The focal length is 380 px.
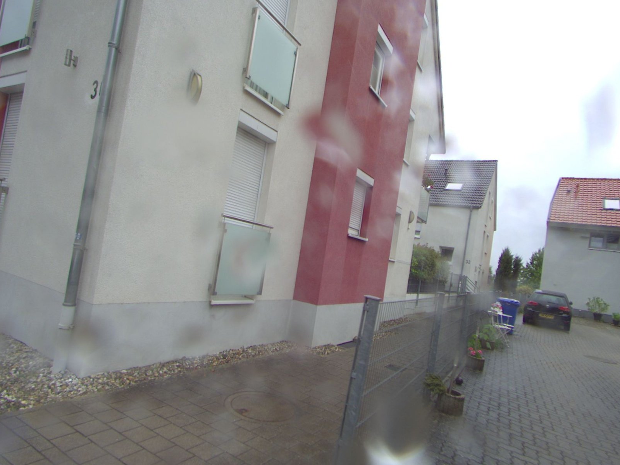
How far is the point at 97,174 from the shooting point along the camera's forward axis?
393cm

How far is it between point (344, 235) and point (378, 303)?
8.56 ft

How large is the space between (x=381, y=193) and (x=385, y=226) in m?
0.84

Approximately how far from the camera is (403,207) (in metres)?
11.4

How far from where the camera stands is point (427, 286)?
1562 centimetres

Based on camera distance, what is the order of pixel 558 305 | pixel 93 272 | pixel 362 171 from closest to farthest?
pixel 93 272
pixel 362 171
pixel 558 305

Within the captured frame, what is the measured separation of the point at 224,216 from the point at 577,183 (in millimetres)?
32267

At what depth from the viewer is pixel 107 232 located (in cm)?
384

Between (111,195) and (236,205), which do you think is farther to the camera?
(236,205)

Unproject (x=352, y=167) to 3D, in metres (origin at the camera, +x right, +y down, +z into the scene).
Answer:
(0.80, -1.16, 7.17)

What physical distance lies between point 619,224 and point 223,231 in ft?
89.9

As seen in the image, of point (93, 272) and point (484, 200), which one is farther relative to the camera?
point (484, 200)

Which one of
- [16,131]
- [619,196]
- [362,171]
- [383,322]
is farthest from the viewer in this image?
[619,196]

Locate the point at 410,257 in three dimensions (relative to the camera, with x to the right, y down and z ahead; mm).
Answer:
(3338, 793, 12626)

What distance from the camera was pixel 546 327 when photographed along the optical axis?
633 inches

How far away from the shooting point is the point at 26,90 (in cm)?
506

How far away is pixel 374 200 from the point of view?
820 cm

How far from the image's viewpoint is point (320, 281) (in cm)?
660

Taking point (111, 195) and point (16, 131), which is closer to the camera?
point (111, 195)

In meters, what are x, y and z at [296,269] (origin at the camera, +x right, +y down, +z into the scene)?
(-0.23, 0.63, 6.82)

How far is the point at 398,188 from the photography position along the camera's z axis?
9396mm

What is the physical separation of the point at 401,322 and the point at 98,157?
32.1 ft

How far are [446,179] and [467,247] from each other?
5.94 metres
